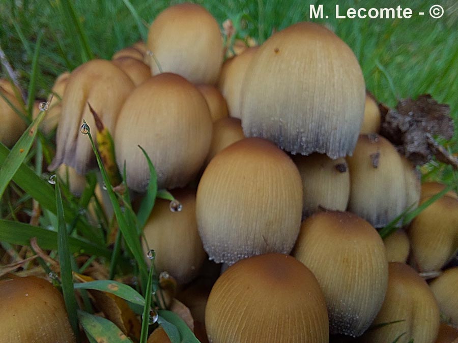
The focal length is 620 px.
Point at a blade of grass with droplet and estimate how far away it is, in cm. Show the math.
Pixel: (121, 219)
Opposite edges: (84, 121), (145, 283)
Apparent size = √((145 - 84)² + (283 - 121)²) = 173 px
True size ≈ 3.8 cm
Distance = focal length · true size / apparent size = 620 · 3.8 / 173 = 13.6 cm
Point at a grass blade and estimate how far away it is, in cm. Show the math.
Pixel: (148, 196)
Opposite edges: (141, 229), (144, 149)
Apparent size = √((144 - 141)² + (229 - 149)²) = 80 px
True size ≈ 1.9 cm
Distance = focal length · true size / apparent size = 620 · 1.9 / 80 = 14.7 cm
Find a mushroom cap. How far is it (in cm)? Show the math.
Pixel: (305, 92)
Opposite edges: (281, 30), (331, 157)
Apparent size = √((331 - 281)² + (157 - 30)²) = 136 px
True size ≈ 3.2 cm
Distance = focal length · true size / apparent size = 620 · 3.2 / 136 = 14.6 cm
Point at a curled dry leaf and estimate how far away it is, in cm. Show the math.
Pixel: (419, 128)
Opposite edges: (380, 105), (457, 159)
Apparent size = √((457 - 380)² + (159 - 105)²) = 94 px
True size ≈ 2.6 cm
Distance = focal length · true size / apparent size = 620 · 2.6 / 94 = 17.1 cm
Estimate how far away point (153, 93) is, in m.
0.15
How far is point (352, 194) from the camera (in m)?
0.16
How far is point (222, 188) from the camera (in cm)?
13.7
